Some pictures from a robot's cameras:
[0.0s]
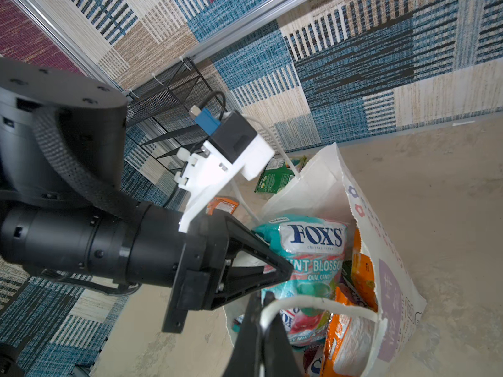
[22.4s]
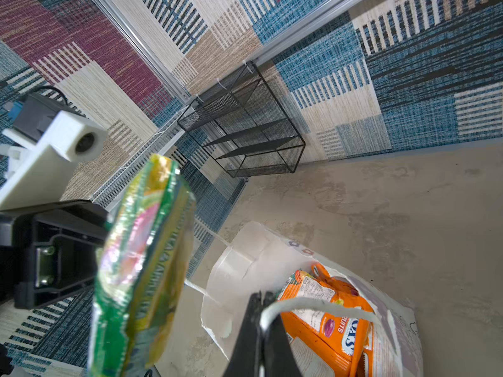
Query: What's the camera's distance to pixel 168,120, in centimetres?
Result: 83.9
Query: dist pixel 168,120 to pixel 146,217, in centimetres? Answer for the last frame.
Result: 81.9
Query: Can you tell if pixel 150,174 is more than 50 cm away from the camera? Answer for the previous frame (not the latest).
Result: Yes
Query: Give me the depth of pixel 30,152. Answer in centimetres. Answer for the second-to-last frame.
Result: 11.0
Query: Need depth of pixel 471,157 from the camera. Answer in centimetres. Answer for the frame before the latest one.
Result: 41.9
